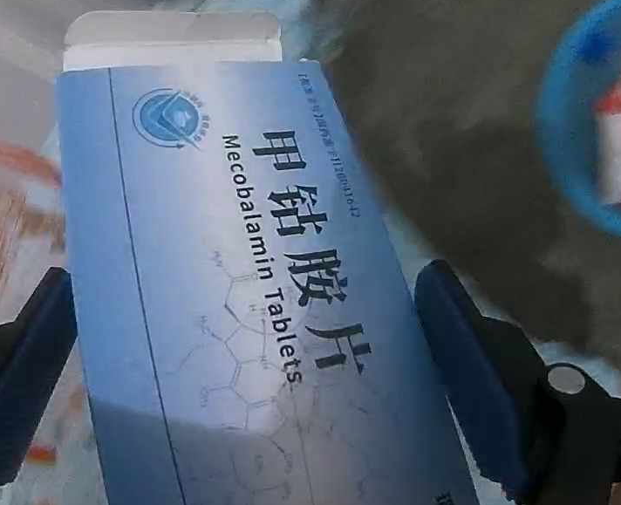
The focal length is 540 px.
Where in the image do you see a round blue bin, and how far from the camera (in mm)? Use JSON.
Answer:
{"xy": [564, 120], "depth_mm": 479}

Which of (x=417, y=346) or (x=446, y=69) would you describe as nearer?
(x=417, y=346)

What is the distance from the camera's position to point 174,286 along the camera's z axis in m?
0.10

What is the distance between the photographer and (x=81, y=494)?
30.3 centimetres

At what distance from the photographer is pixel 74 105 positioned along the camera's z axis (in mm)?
115

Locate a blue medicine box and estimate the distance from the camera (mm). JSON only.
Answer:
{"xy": [250, 303], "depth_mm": 105}

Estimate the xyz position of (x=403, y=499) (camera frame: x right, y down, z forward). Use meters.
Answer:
(0.018, 0.047, 0.094)

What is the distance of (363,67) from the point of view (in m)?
0.99

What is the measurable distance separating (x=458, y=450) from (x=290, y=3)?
24.27 inches

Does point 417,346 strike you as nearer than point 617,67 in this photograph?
Yes

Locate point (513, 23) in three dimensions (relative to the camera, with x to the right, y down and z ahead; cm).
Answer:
(33.8, -34.8, 76.7)

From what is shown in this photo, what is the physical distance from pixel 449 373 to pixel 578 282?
23.59 inches

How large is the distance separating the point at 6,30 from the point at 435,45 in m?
0.94

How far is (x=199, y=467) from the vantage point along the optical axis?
8.9cm

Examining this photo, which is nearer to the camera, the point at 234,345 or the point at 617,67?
the point at 234,345

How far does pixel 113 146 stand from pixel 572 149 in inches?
18.85

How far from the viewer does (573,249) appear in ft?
2.08

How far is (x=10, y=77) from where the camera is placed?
1073 mm

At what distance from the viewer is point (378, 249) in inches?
4.63
